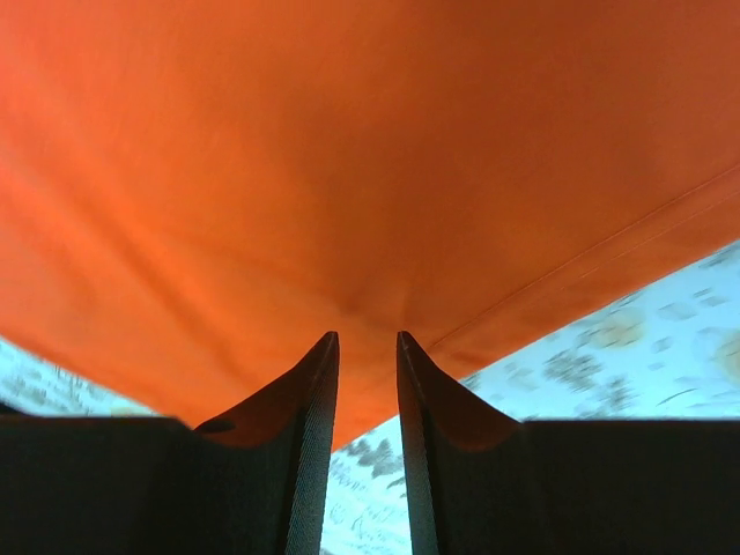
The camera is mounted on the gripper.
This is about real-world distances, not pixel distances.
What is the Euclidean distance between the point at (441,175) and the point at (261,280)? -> roughly 0.075 meters
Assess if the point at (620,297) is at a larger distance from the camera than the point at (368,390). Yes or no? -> no
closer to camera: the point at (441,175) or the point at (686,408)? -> the point at (441,175)
